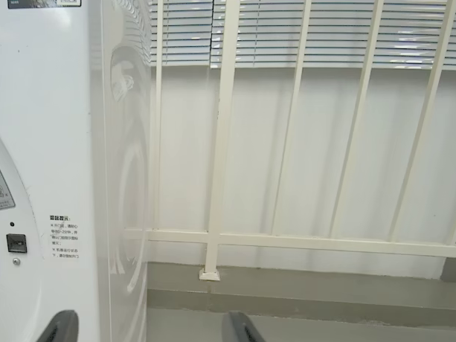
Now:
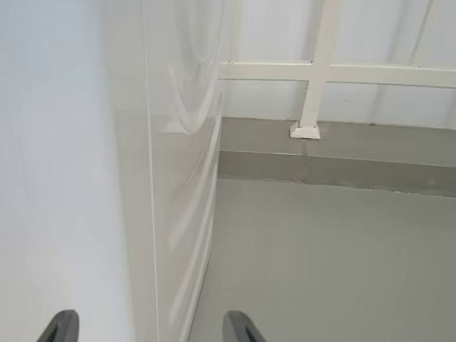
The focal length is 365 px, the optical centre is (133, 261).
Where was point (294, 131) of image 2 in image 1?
[201, 275]
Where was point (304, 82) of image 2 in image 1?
[204, 244]
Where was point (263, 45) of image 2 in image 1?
[176, 219]
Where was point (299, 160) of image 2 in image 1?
[206, 296]
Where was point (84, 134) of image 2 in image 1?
[85, 306]
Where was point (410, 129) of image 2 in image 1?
[283, 273]
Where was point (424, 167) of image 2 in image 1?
[290, 300]
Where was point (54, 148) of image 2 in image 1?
[73, 310]
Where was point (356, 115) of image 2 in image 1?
[245, 264]
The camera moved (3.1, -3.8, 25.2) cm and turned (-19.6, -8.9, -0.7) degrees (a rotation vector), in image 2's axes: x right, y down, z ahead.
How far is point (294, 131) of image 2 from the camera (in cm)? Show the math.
In image 1: (201, 275)
Lens distortion: small
Corrected for the turn = (201, 275) rotated by (19.6, 8.9, 0.7) degrees = (268, 145)
Shift in x = 268 - 294 = -26 px
Pixels from centre = 268 - 133 = 135 px
Depth = (focal length * move right - pixels from centre * move ahead) / shift = (365 * 3.1 - 135 * 25.2) / (-26) = (1131.5 - 3402) / (-26) = -2270.5 / (-26) = 87.3 cm
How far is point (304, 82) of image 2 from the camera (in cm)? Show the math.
In image 1: (204, 244)
Lens distortion: small
Corrected for the turn = (204, 244) rotated by (19.6, 8.9, 0.7) degrees = (275, 109)
Shift in x = 275 - 304 = -29 px
Pixels from centre = 275 - 133 = 142 px
Depth = (focal length * move right - pixels from centre * move ahead) / shift = (365 * 3.1 - 142 * 25.2) / (-29) = (1131.5 - 3578.4) / (-29) = -2446.9 / (-29) = 84.4 cm
